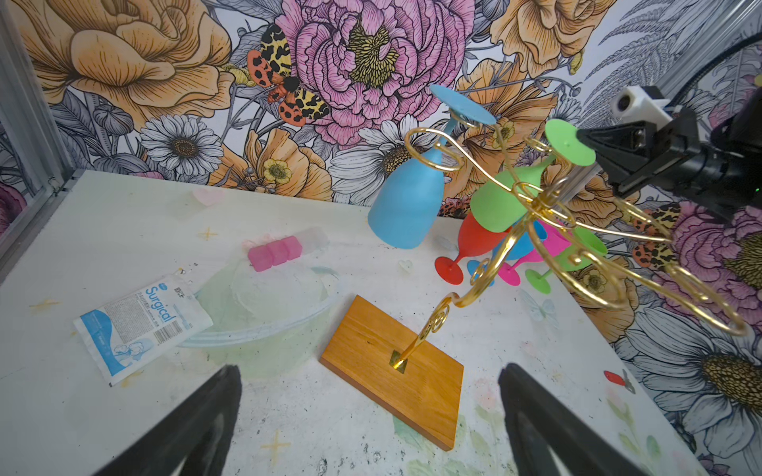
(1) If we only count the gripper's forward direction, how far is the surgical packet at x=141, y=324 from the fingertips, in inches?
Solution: 7.4
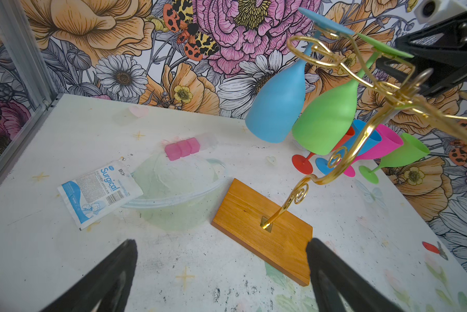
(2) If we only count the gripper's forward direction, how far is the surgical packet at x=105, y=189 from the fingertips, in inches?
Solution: 8.4
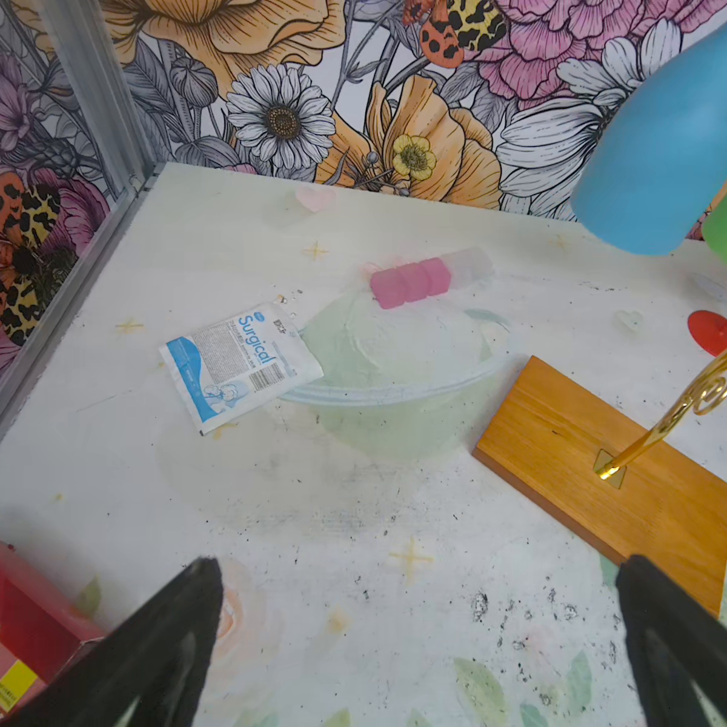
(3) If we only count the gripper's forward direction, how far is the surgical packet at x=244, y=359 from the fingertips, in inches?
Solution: 10.5
